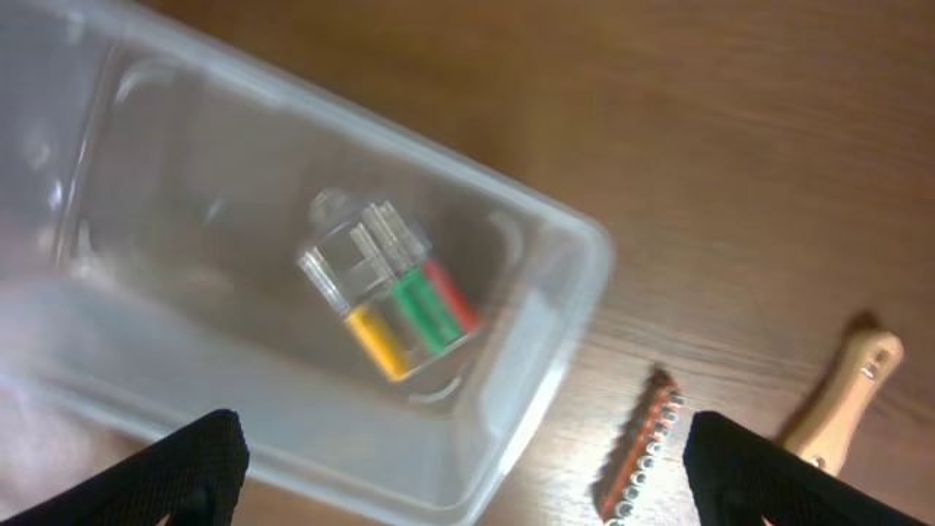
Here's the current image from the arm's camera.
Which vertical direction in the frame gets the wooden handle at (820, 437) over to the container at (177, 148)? Up.
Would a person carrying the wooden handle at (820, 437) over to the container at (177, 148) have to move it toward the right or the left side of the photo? Left.
